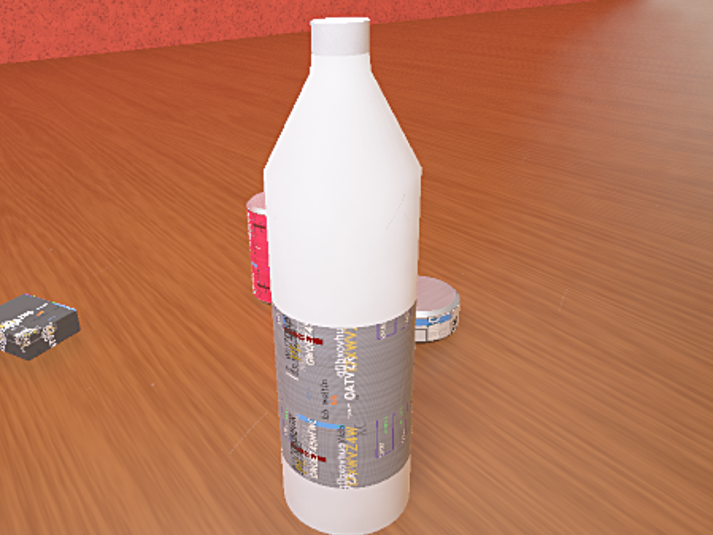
The scene depth at the box seen at (26, 326) is 62.1 cm.
Between the bottle seen at (343, 289) and pixel (246, 499), the nearer to the camera turns out to be the bottle seen at (343, 289).
In the comparison between pixel (420, 427) and pixel (307, 443), the closer to the camera is pixel (307, 443).
The z-distance from the camera to pixel (350, 472) is 41.0 cm.
Looking through the camera, pixel (402, 310) is about 37.9 cm away.
Measured in 3D, the distance from the box seen at (26, 326) to the bottle seen at (343, 289) is 41.2 cm.
The straight-line distance between pixel (402, 310) and pixel (420, 427) is 18.5 cm.
The distance between the lens and pixel (45, 277) is 77.8 cm.
